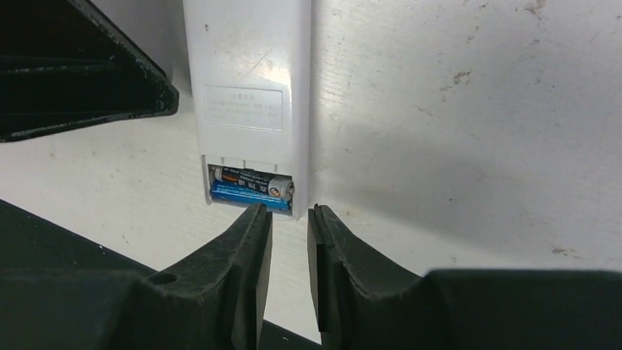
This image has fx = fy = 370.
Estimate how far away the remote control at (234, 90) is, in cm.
16.9
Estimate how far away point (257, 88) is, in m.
0.157
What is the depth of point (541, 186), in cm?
15.4
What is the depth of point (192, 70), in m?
0.164
